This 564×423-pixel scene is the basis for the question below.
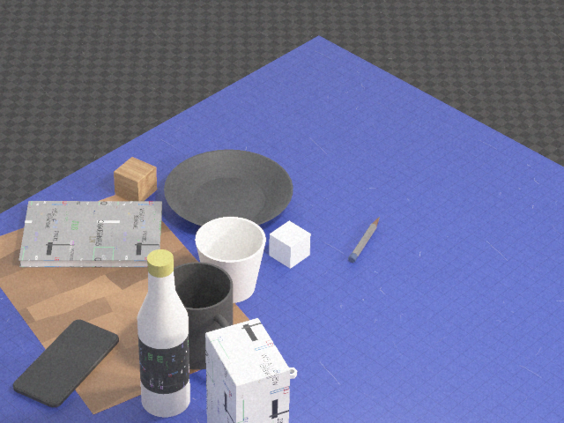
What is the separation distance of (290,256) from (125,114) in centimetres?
166.9

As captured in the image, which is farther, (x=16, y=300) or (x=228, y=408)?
(x=16, y=300)

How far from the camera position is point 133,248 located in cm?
221.6

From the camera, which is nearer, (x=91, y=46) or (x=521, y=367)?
(x=521, y=367)

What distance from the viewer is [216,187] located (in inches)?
92.00

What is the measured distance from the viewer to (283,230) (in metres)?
2.209

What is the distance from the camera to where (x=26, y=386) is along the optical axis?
2015 mm

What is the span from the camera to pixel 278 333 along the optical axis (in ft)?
6.919

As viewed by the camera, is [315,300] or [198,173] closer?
[315,300]

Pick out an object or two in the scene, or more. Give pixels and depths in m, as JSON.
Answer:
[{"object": "book", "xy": [91, 233], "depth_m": 2.237}, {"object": "cube", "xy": [135, 180], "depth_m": 2.282}]

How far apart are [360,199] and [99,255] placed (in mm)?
388

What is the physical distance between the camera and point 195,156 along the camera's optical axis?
235.8 cm

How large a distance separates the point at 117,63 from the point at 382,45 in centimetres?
65.6

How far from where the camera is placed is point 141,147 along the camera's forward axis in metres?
2.414

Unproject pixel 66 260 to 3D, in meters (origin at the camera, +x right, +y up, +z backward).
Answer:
(-0.290, -0.066, -2.193)

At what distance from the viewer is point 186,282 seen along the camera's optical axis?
2.073 metres

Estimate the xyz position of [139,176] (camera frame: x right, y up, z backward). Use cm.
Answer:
(-20.0, 4.9, -228.9)

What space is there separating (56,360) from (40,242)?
22.9 centimetres
